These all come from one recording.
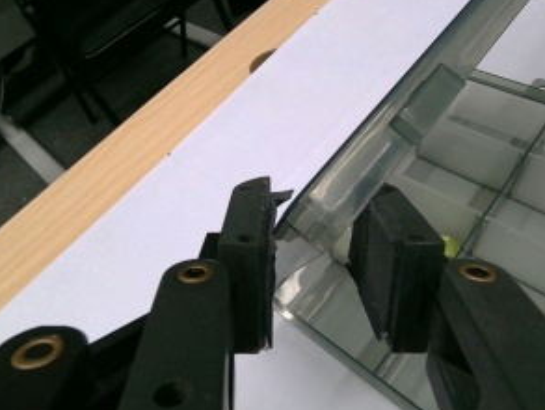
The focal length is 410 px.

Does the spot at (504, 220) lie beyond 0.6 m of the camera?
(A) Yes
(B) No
(B) No
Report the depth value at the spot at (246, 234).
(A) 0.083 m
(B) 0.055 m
(A) 0.083 m
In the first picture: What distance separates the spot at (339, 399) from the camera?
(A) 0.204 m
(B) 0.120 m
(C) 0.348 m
(A) 0.204 m
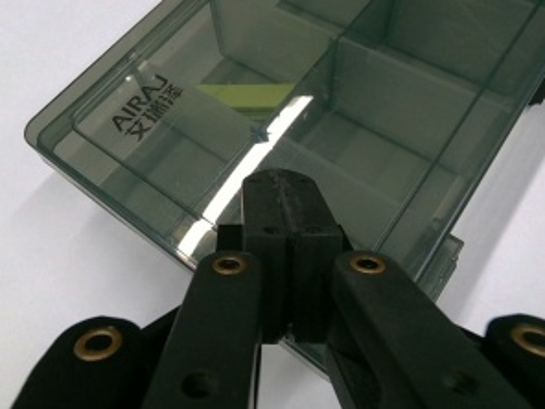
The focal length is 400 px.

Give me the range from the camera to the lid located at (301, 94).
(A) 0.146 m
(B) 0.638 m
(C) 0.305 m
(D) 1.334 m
(A) 0.146 m
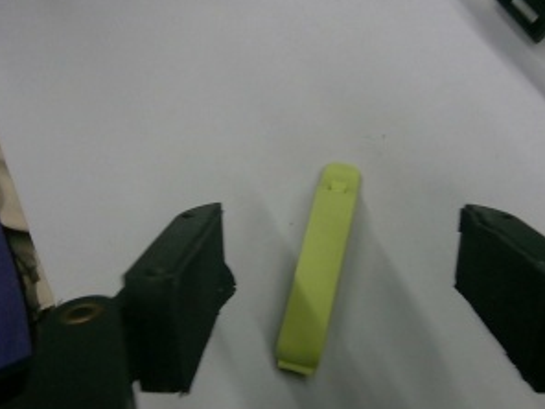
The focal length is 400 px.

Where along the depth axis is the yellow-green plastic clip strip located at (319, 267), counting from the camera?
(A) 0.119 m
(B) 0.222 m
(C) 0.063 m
(A) 0.119 m
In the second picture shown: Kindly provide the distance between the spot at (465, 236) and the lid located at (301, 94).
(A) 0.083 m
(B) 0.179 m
(A) 0.083 m
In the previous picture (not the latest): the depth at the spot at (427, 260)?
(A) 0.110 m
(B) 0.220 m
(A) 0.110 m
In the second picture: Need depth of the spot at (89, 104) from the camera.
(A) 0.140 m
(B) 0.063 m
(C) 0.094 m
(A) 0.140 m
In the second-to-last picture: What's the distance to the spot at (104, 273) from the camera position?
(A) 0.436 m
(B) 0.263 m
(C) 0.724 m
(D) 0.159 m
(D) 0.159 m
